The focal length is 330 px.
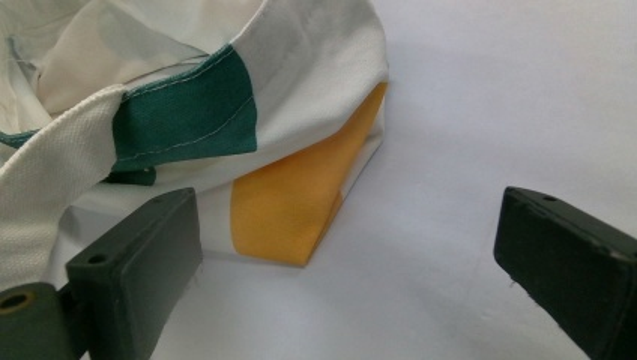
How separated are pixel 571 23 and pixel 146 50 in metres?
0.316

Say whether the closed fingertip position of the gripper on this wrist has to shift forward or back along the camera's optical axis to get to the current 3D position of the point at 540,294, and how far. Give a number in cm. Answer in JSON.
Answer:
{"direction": "back", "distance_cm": 3.2}

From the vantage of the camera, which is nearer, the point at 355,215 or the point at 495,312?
the point at 495,312

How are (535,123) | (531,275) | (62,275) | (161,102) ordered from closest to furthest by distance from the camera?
1. (531,275)
2. (161,102)
3. (535,123)
4. (62,275)

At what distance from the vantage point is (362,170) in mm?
183

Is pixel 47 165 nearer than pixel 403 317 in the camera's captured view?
Yes

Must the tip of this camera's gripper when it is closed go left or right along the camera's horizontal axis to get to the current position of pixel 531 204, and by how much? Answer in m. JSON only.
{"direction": "right", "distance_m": 0.045}

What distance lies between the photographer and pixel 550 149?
164 mm

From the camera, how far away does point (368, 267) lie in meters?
0.153

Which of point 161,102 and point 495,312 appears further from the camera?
point 495,312

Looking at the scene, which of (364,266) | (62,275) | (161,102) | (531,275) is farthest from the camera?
(62,275)

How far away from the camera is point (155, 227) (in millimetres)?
73

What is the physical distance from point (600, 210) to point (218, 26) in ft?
0.798

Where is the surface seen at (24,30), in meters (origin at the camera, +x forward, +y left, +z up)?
(0.279, 0.251, 0.129)

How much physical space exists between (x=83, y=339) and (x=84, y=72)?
0.968ft

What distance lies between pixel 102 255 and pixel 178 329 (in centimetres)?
11.6

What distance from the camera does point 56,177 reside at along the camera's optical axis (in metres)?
0.104

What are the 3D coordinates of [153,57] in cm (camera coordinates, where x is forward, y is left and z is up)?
(27.7, 14.0, 10.6)

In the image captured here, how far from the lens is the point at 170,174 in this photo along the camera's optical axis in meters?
0.167

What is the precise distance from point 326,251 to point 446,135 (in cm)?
9.4

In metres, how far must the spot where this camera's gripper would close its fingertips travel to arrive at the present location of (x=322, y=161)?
0.048

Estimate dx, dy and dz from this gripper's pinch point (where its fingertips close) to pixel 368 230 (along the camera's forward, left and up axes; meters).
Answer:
(0.051, -0.017, -0.016)

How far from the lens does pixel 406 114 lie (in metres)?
0.199

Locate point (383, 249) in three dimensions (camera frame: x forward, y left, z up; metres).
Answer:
(0.156, -0.032, -0.033)

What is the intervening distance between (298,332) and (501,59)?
0.202m

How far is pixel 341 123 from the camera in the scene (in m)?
0.141

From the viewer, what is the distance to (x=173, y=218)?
0.260 ft
